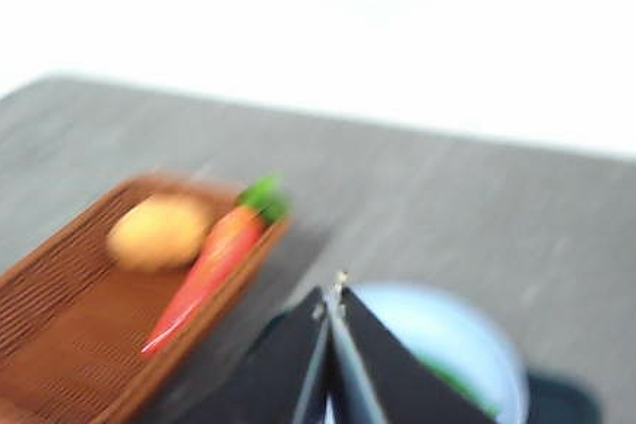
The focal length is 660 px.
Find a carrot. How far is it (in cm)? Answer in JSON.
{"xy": [236, 233], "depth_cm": 56.3}
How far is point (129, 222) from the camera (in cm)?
59.9
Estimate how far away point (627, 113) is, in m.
0.730
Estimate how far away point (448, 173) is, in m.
0.753
